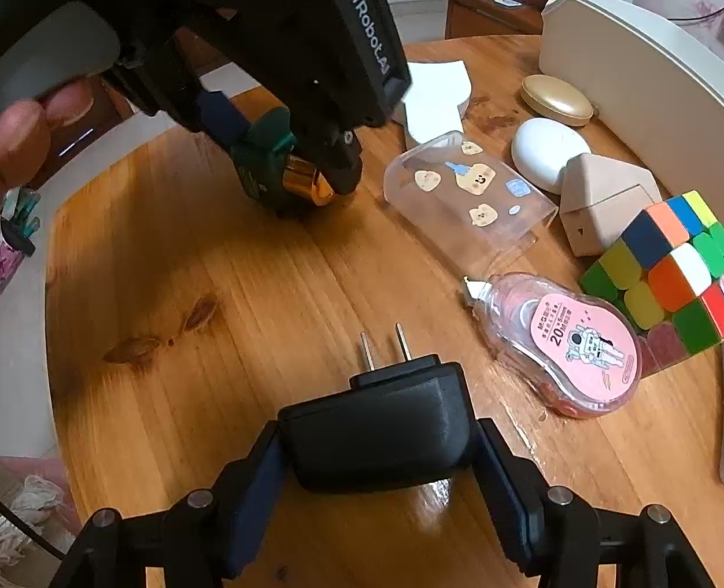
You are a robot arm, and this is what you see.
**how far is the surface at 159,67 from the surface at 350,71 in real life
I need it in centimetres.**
Estimated: 8.9 centimetres.

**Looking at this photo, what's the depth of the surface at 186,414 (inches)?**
That's 4.8 inches.

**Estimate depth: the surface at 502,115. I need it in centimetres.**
I'd say 19.3 centimetres.

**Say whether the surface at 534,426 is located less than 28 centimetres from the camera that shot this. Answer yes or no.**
Yes

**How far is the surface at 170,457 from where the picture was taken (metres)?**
Maybe 0.114 metres.

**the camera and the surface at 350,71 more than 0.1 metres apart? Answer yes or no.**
No

